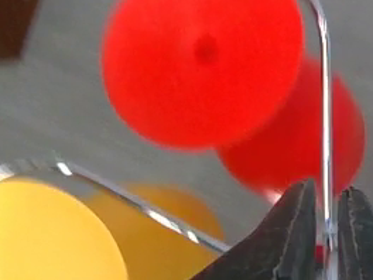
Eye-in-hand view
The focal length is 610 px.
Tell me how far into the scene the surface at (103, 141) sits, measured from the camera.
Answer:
about 58.3 centimeters
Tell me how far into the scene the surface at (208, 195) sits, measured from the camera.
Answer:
about 55.0 centimeters
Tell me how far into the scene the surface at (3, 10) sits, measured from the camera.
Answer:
about 59.0 centimeters
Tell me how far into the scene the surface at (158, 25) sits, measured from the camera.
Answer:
about 23.0 centimeters
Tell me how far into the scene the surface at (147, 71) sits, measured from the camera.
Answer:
about 22.7 centimeters
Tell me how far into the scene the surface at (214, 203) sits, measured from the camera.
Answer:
about 54.7 centimeters
